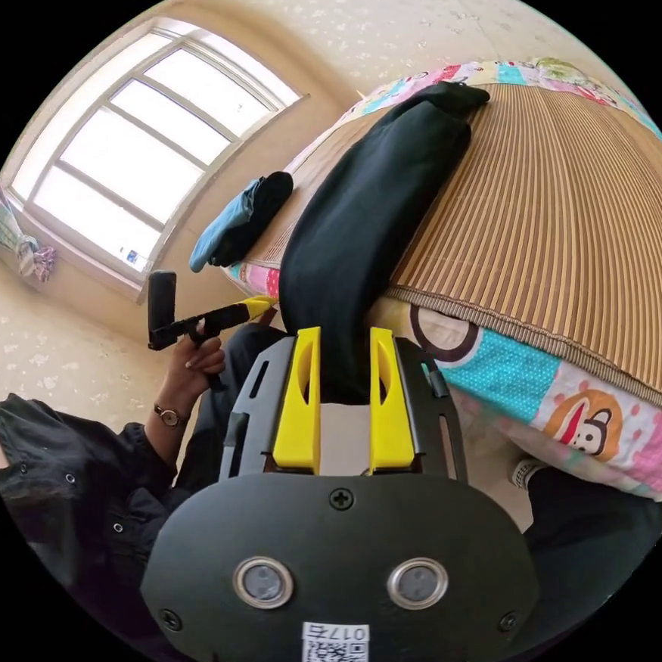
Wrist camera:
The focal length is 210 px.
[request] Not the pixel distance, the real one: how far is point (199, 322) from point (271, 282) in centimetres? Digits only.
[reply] 16.0
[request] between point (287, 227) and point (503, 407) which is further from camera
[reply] point (287, 227)
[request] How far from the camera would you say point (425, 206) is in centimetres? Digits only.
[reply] 18.8
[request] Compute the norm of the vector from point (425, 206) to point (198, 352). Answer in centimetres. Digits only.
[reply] 34.6
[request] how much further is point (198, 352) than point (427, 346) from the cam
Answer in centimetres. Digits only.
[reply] 11.8
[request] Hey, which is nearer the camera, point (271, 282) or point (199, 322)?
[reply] point (199, 322)
